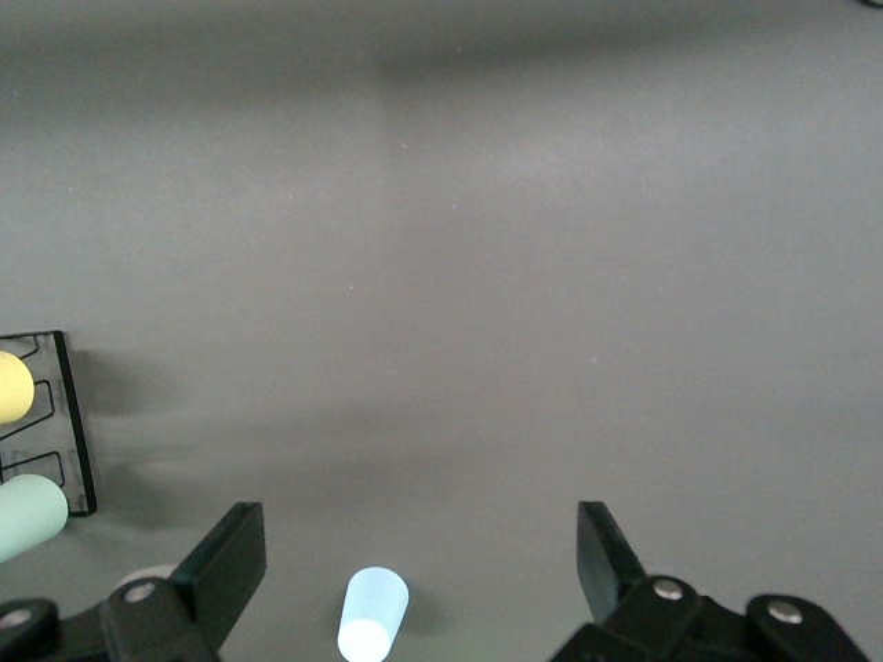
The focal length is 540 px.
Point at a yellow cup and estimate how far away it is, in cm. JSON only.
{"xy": [17, 379], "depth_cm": 53.9}
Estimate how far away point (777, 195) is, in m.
0.549
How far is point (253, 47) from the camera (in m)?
0.548
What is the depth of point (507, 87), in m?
0.543
